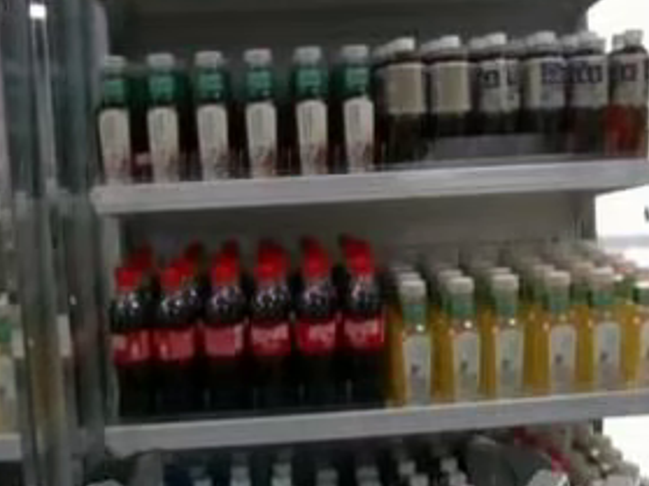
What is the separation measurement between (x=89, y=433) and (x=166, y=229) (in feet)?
1.496

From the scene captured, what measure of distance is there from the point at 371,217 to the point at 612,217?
0.479 m

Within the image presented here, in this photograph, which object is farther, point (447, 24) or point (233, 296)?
point (447, 24)

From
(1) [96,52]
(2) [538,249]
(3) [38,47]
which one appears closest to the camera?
(3) [38,47]

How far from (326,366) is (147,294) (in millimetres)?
291

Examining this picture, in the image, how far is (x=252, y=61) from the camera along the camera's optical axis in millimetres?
1164

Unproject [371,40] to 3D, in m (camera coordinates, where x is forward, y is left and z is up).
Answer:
(1.454, -0.084, 0.371)

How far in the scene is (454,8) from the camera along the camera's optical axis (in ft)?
4.754

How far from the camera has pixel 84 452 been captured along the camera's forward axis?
3.551ft

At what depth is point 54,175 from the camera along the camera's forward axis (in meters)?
1.028

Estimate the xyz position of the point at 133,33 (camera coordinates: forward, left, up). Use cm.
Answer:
(139.0, 34.2, 37.1)

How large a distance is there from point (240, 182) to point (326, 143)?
15.2cm

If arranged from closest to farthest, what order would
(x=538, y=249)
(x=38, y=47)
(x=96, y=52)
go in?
(x=38, y=47) < (x=96, y=52) < (x=538, y=249)

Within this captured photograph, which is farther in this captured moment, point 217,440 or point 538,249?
point 538,249

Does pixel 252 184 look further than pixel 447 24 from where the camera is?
No

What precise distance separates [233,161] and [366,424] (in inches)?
17.53

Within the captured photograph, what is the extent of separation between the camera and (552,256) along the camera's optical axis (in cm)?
130.2

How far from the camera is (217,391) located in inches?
45.38

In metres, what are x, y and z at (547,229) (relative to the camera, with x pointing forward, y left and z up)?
(1.520, -0.432, 0.025)

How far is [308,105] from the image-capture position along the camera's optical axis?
1.160m

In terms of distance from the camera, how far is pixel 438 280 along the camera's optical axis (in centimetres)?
120.5

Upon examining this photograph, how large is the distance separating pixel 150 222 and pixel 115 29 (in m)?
0.339

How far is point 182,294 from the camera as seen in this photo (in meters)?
1.143
